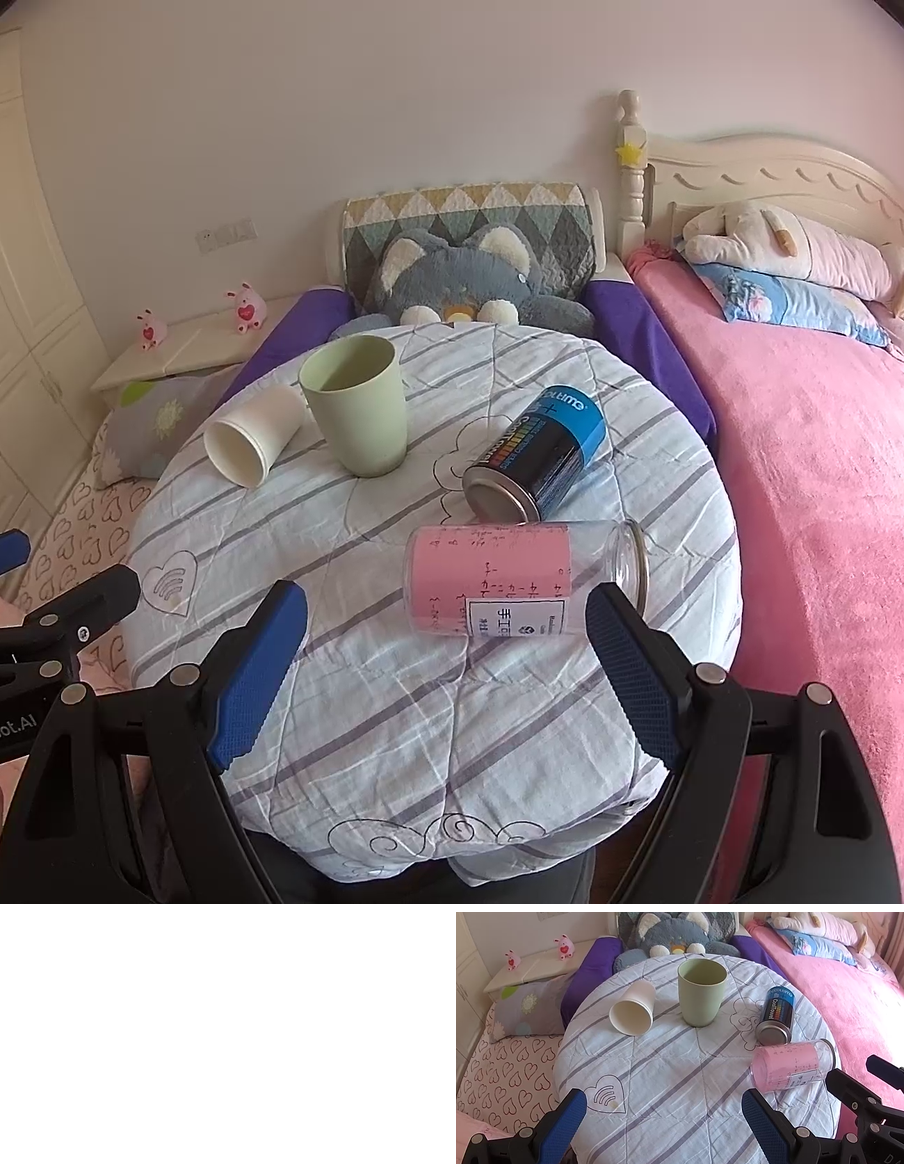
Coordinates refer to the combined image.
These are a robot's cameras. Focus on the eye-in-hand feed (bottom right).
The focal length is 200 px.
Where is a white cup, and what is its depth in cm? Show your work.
Pixel: (633, 1012)
Opposite edges: (621, 995), (652, 1022)
Size in pixels = sqrt((652 - 621)^2 + (1022 - 995)^2) = 41 px
True size: about 6.7 cm
Distance from the camera = focal length * true size / size in pixels = 200 * 6.7 / 41 = 32.7 cm
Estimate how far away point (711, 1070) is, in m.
0.296
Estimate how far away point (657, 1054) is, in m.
0.320
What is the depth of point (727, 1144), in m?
0.221
